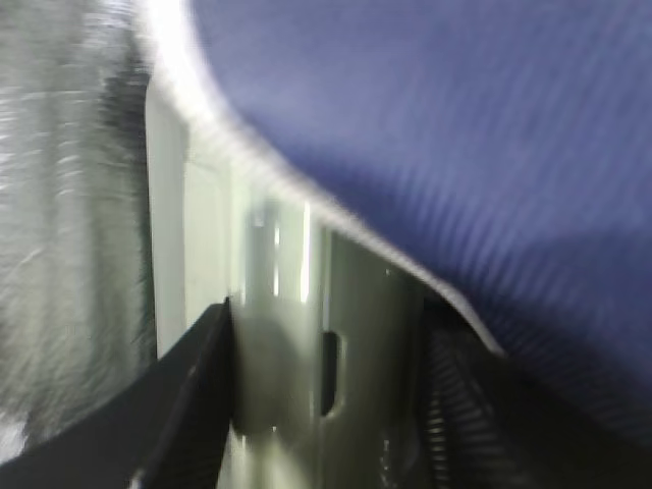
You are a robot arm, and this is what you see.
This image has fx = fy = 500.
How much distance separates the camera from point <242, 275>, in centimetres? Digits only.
9.4
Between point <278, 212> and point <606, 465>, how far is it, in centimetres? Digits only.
5.9
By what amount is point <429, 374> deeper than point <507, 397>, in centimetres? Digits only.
2.2
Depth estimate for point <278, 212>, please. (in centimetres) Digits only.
8.8
